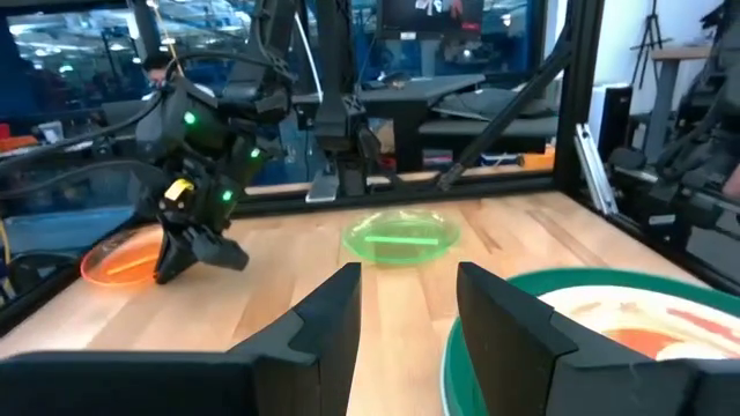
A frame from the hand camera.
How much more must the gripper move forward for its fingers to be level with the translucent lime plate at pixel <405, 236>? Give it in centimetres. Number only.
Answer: 37.7
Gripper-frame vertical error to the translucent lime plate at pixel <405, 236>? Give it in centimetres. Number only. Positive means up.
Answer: -15.2
